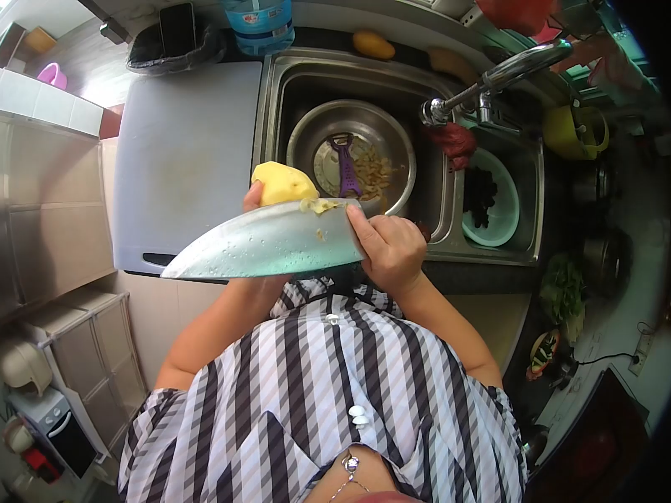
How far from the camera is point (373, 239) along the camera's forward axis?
0.286 m

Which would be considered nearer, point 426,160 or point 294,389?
point 294,389

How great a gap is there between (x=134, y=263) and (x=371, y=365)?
50.7 centimetres

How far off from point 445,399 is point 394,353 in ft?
0.218

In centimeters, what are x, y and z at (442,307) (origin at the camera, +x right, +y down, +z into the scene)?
(15.5, 7.9, 34.0)

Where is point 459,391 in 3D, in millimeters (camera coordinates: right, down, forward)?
(118, 125, 190)

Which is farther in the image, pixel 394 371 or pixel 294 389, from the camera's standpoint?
pixel 394 371

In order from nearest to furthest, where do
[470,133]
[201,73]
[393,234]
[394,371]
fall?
[394,371]
[393,234]
[201,73]
[470,133]

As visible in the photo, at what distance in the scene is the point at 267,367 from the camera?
187 mm

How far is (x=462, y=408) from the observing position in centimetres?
17.7

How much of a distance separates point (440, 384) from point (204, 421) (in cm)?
20.3

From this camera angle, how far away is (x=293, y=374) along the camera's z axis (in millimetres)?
185

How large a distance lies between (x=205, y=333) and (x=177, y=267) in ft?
0.455

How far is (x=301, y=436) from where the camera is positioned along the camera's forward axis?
0.479 ft

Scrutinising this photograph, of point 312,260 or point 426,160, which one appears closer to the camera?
point 312,260

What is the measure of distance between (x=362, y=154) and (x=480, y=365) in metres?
0.608

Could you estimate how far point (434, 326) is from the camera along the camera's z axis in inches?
13.16

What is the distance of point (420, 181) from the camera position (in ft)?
2.259

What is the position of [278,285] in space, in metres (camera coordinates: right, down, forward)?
(-0.068, 0.041, 0.304)

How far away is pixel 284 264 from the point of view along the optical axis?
0.768 feet

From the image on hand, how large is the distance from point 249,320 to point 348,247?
14.4cm

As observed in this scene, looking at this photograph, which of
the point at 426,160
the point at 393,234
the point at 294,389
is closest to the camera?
the point at 294,389

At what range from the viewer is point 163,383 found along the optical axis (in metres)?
0.243
